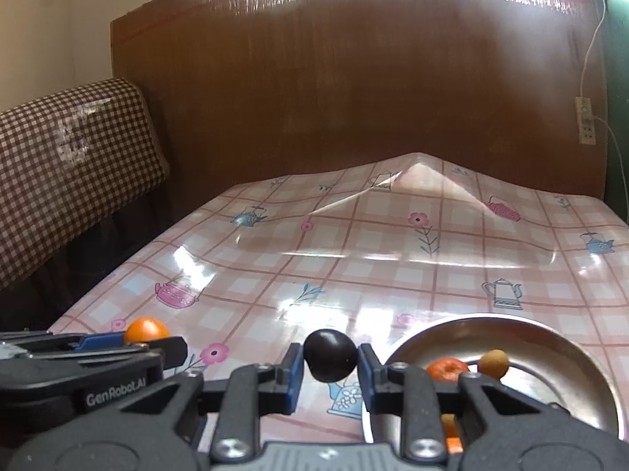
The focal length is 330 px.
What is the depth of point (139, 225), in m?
1.109
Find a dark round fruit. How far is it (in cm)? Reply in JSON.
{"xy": [330, 355], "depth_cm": 13.2}
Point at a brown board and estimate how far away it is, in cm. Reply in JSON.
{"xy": [356, 101], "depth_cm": 84.6}
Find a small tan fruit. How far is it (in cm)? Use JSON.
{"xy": [494, 363], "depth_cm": 21.6}
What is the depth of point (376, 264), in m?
0.385
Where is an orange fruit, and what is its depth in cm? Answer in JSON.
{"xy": [447, 368], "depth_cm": 20.8}
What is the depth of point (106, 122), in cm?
74.7
